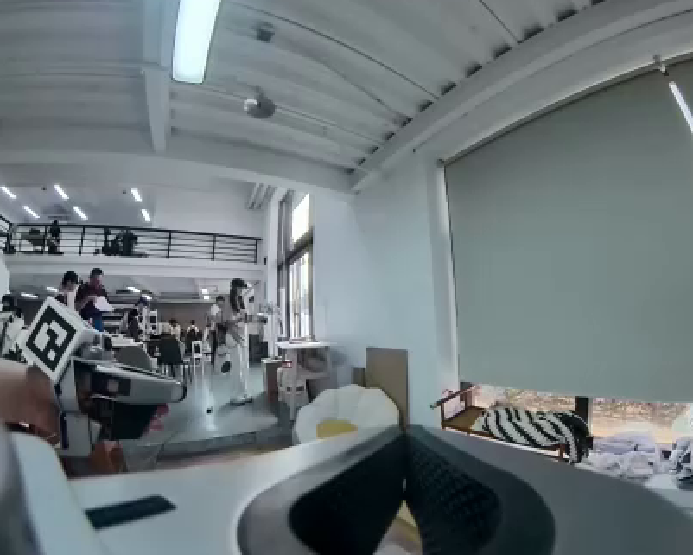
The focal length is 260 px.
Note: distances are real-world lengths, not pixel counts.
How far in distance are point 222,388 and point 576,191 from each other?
4.848 metres

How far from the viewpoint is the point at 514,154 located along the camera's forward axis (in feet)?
4.942

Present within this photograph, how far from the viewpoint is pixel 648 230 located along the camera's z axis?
2.465 ft

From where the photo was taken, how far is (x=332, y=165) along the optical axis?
291.8cm

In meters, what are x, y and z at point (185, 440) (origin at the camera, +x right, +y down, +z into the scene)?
(-1.500, 1.377, 1.992)

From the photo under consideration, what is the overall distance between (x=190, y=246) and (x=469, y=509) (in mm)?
8521

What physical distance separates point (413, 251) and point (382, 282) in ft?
1.605

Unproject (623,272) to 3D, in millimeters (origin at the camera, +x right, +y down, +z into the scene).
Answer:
(1379, -61, 866)

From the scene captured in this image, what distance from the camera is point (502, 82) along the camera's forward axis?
1308mm

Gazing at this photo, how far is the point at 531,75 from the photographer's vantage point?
3.940 feet

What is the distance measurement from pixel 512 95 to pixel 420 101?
2.416 feet

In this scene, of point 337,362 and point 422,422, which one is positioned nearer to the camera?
point 422,422

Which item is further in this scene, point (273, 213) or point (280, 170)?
point (273, 213)

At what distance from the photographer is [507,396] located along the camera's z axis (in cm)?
154.6

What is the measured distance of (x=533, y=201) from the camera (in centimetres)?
137.3

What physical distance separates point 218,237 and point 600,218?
829.5cm

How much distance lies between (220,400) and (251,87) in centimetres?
347.9

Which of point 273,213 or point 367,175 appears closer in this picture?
point 367,175

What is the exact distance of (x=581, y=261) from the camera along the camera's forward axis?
107.6 cm

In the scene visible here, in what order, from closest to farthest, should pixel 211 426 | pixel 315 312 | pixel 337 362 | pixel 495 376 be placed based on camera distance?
pixel 495 376 → pixel 211 426 → pixel 337 362 → pixel 315 312

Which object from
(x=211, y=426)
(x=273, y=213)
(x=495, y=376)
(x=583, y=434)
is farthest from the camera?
(x=273, y=213)

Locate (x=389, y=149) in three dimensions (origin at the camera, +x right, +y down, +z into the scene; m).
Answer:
(0.365, -1.208, 2.327)

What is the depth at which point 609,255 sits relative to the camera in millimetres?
939
